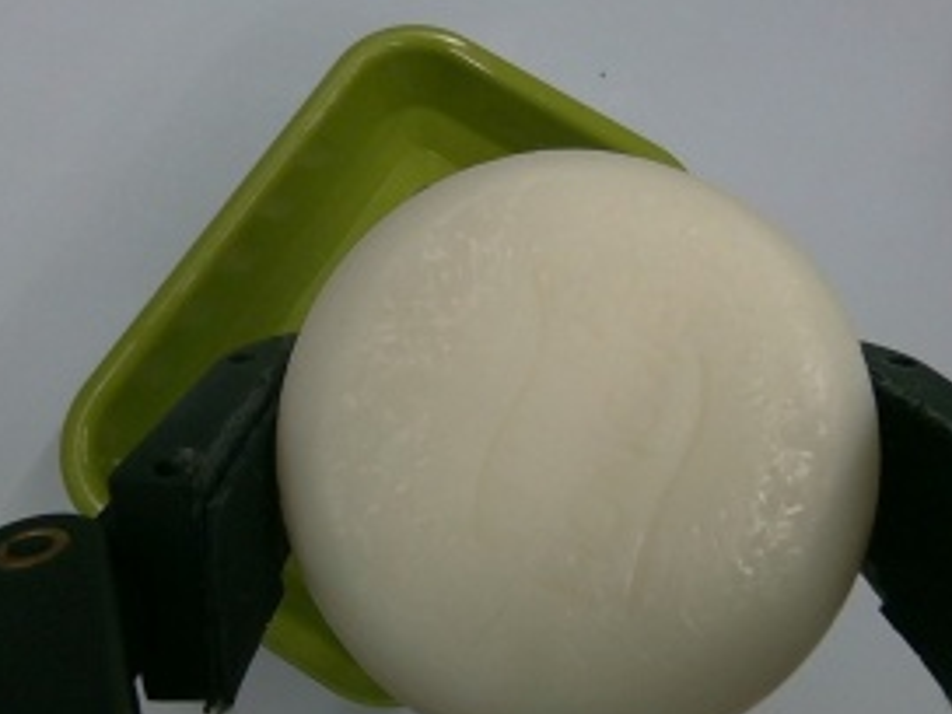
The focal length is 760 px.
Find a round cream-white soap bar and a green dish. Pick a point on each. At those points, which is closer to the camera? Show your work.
Round cream-white soap bar: pixel (579, 442), depth ≈ 7.4 cm
Green dish: pixel (425, 106), depth ≈ 19.3 cm
Depths: 7.4 < 19.3
Answer: round cream-white soap bar
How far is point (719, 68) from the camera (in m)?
0.22
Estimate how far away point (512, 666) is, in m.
0.07
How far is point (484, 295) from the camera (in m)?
0.08
